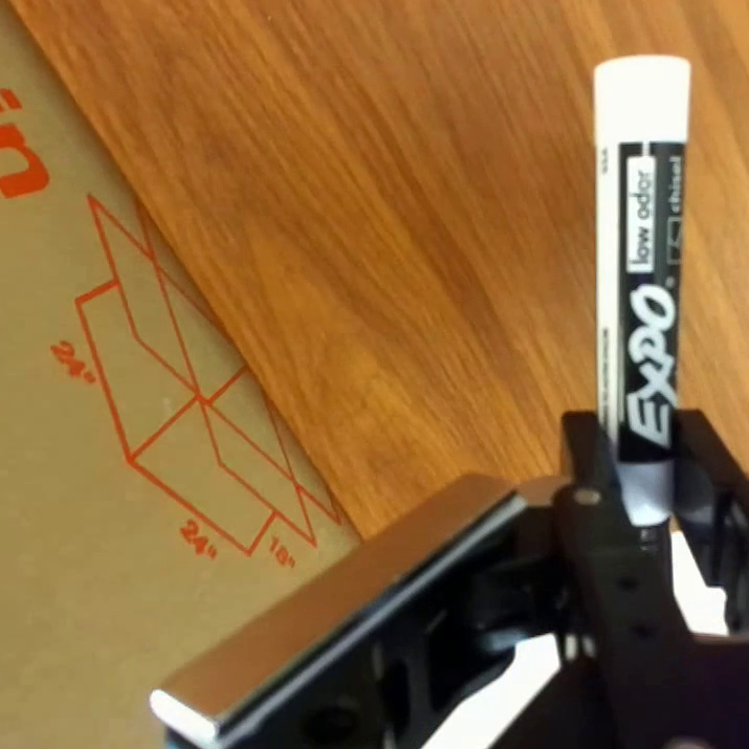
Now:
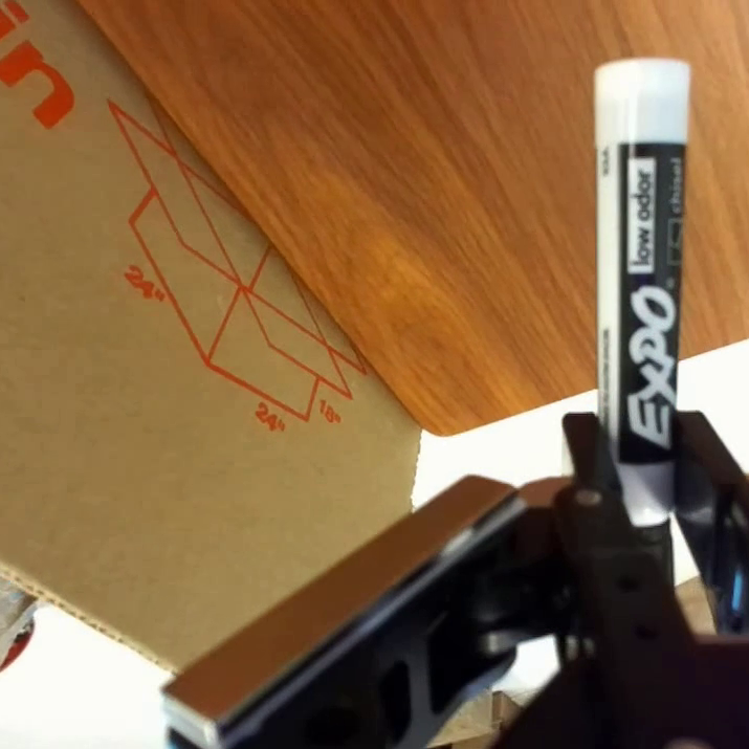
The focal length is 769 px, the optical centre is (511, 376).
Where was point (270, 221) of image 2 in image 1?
[246, 335]
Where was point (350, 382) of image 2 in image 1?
[317, 528]
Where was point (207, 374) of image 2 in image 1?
[128, 472]
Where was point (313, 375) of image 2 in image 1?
[269, 508]
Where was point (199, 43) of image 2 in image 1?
[188, 144]
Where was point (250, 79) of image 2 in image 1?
[235, 180]
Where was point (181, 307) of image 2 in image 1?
[114, 396]
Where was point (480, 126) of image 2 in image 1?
[465, 232]
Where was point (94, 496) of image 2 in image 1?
out of view
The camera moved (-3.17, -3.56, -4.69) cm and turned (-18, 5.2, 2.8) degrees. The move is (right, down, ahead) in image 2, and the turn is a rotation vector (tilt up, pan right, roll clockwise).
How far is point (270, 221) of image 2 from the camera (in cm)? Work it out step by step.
Same point in image 1: (246, 335)
Lens distortion: small
With the camera's turn undone = (246, 335) rotated by (18, -5.2, -2.8) degrees = (135, 90)
Shift in x = 135 - 270 = -135 px
Pixels from centre = 135 - 511 = -376 px
Depth = (focal length * move right - pixels from centre * move ahead) / shift = (769 * (-3.17) - (-376) * (-4.69)) / (-135) = (-2437.73 - 1763.44) / (-135) = -4201.17 / (-135) = 31.1 cm
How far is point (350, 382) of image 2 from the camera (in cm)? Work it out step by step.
Same point in image 1: (317, 528)
Lens distortion: small
With the camera's turn undone = (317, 528) rotated by (18, -5.2, -2.8) degrees = (246, 296)
Shift in x = 246 - 350 = -104 px
Pixels from centre = 246 - 511 = -265 px
Depth = (focal length * move right - pixels from centre * move ahead) / shift = (769 * (-3.17) - (-265) * (-4.69)) / (-104) = (-2437.73 - 1242.85) / (-104) = -3680.58 / (-104) = 35.4 cm
